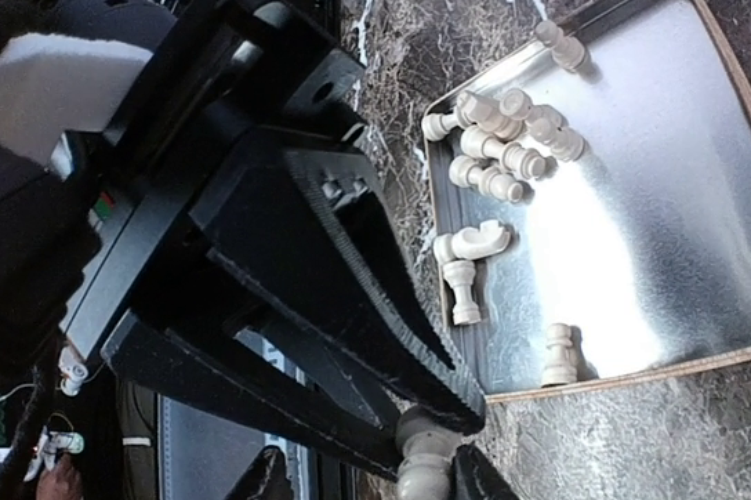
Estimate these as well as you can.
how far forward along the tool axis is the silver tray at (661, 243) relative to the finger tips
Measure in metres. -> Close to 0.083 m.
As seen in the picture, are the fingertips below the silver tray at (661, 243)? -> Yes.
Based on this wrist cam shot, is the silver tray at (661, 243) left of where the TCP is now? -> no
